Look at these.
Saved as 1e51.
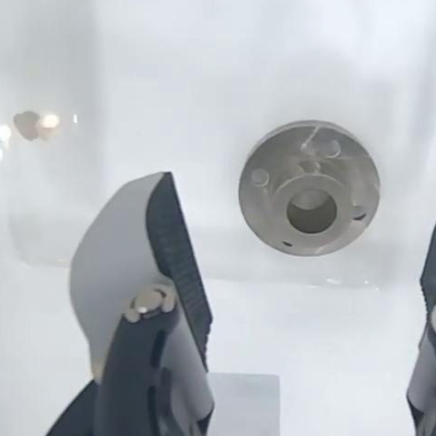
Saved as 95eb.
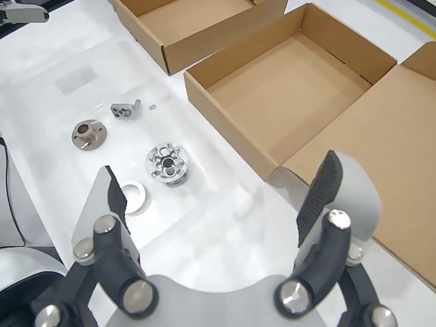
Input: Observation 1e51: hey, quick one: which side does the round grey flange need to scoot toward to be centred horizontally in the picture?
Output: left
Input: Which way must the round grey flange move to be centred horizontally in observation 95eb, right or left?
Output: right
